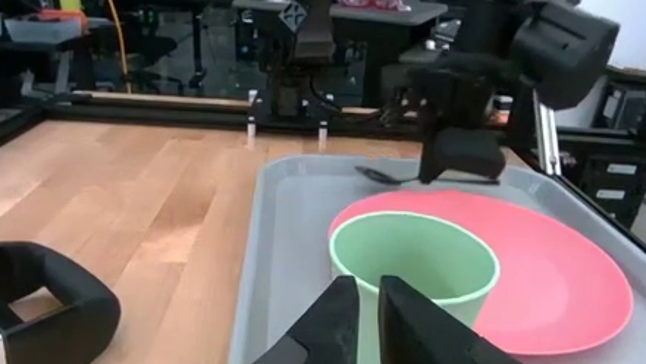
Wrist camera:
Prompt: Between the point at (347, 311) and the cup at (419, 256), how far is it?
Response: 19.1cm

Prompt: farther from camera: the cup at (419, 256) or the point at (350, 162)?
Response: the point at (350, 162)

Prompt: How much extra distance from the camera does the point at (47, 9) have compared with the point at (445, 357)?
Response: 210.0cm

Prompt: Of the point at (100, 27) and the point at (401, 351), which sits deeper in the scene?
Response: the point at (100, 27)

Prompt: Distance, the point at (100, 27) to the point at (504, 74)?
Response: 240.7cm

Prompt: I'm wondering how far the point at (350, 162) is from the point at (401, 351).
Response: 54.3cm

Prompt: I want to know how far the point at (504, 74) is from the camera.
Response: 44.4cm

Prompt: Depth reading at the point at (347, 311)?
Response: 8.2cm

